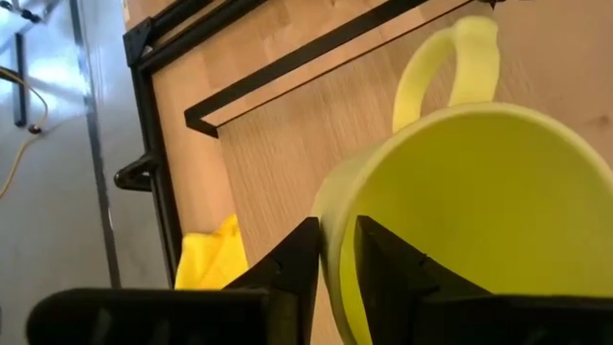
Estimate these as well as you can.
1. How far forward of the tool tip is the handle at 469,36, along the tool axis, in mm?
16 millimeters.
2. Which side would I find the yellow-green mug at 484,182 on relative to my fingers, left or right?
Right, that's it.
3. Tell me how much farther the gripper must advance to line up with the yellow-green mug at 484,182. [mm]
Close to 18 millimeters.
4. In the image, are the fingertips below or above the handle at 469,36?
In the image, the fingertips are below the handle at 469,36.
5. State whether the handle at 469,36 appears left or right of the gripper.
It's right for the handle at 469,36.
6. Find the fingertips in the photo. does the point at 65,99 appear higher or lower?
The point at 65,99 is higher in the photo.
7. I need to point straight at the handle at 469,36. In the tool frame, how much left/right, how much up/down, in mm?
It's 43 millimeters right and 64 millimeters up.
